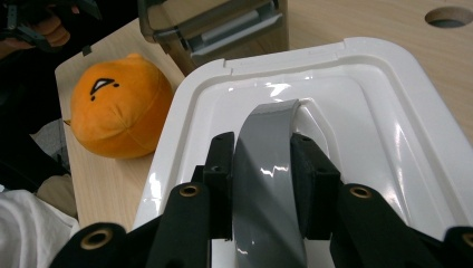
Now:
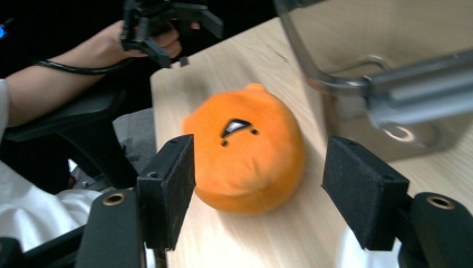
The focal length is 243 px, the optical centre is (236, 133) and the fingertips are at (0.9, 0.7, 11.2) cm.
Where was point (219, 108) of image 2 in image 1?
[90, 74]
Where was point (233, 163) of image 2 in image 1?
[100, 111]
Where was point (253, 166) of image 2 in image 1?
[116, 110]
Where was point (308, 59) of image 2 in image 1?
[147, 24]
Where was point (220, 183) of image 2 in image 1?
[95, 130]
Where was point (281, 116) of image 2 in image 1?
[144, 72]
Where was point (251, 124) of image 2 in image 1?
[113, 80]
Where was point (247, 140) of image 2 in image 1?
[109, 92]
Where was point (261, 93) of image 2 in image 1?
[134, 59]
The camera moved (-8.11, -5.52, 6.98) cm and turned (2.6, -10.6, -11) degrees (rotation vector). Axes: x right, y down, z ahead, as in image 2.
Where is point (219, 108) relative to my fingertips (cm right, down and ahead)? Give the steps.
Same point in image 1: (90, 74)
Lens distortion: small
Without the rotation = (90, 74) rotated by (-2.6, 10.6, 11) degrees = (158, 70)
Disparity in x = 158 − 219 = -61 px
Pixels from centre = 158 − 236 = -78 px
Depth = (focal length × move right − pixels from centre × move ahead) ÷ disparity = (243 × (-8.11) − (-78) × 6.98) ÷ (-61) = (-1970.73 − (-544.44)) ÷ (-61) = -1426.29 ÷ (-61) = 23.4 cm
Right of the camera = (x − centre x) × depth ÷ focal length = (219 − 236) × 23.4 ÷ 243 = -1.6 cm
Down from the camera = (y − centre y) × depth ÷ focal length = (108 − 133) × 23.4 ÷ 243 = -2.4 cm
Offset = (right, down, depth) − fingertips = (-1.6, -2.4, 23.4) − (0.9, 0.7, 11.2) = (-2.5, -3.1, 12.2) cm
Between the fingers? no
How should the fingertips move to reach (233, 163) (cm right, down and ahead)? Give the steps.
Same point in image 1: (100, 111)
Lens distortion: small
Without the rotation = (100, 111) rotated by (-2.6, 10.6, 11) degrees = (159, 104)
Disparity in x = 159 − 233 = -74 px
Pixels from centre = 159 − 236 = -77 px
Depth = (focal length × move right − pixels from centre × move ahead) ÷ disparity = (243 × (-8.11) − (-77) × 6.98) ÷ (-74) = (-1970.73 − (-537.46)) ÷ (-74) = -1433.27 ÷ (-74) = 19.4 cm
Right of the camera = (x − centre x) × depth ÷ focal length = (233 − 236) × 19.4 ÷ 243 = -0.2 cm
Down from the camera = (y − centre y) × depth ÷ focal length = (163 − 133) × 19.4 ÷ 243 = 2.4 cm
Offset = (right, down, depth) − fingertips = (-0.2, 2.4, 19.4) − (0.9, 0.7, 11.2) = (-1.1, 1.7, 8.2) cm
Between the fingers? no
